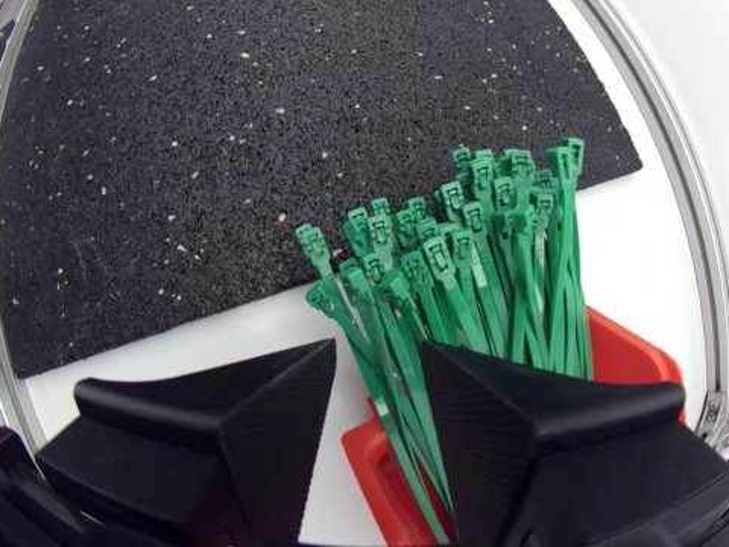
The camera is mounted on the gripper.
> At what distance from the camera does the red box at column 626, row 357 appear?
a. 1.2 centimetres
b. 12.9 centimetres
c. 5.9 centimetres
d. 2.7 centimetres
b
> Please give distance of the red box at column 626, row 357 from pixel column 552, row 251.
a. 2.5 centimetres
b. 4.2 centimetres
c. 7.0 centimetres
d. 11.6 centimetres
c
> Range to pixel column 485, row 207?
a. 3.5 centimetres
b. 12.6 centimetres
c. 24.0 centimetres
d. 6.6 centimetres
b
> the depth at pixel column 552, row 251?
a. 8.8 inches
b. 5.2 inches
b
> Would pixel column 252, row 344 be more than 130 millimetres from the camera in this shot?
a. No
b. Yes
b
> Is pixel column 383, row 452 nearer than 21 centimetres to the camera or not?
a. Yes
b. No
a
